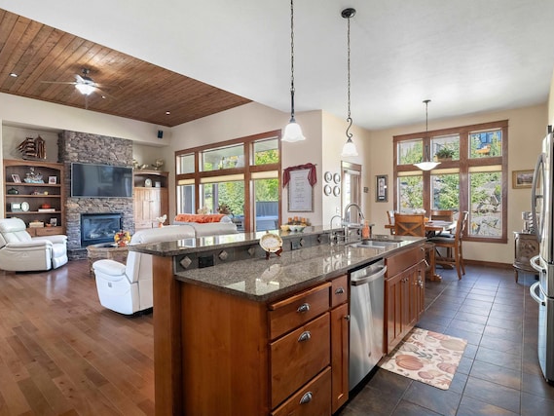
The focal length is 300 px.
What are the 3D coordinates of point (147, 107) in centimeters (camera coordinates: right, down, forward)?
(-320, -248, 729)

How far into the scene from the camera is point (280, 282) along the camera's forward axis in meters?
1.52

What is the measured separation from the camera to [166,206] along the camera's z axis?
952 cm

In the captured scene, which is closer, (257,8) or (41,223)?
(257,8)

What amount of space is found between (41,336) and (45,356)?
504 mm

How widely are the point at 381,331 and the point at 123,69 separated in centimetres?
556

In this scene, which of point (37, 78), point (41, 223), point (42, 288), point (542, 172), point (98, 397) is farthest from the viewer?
point (41, 223)

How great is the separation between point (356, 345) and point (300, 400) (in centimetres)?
66

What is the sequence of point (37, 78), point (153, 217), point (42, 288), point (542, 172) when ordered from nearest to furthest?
point (542, 172) → point (42, 288) → point (37, 78) → point (153, 217)

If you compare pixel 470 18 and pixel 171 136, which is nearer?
pixel 470 18

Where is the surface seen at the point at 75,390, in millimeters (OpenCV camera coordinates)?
(-1442, 1301, 2101)

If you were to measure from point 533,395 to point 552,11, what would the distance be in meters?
3.40

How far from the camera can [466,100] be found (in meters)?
5.33

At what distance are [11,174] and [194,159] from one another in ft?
13.9

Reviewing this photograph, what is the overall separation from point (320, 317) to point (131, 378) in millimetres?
1638

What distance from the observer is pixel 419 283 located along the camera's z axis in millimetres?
3125

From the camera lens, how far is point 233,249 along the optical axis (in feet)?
7.00

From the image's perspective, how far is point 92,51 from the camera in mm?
4497

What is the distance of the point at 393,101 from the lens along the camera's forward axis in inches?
212

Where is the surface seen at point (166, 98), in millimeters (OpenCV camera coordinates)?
(-2469, -2444, 6619)

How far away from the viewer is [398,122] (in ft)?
22.2

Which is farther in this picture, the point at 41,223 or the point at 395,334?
the point at 41,223

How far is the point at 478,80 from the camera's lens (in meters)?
4.46
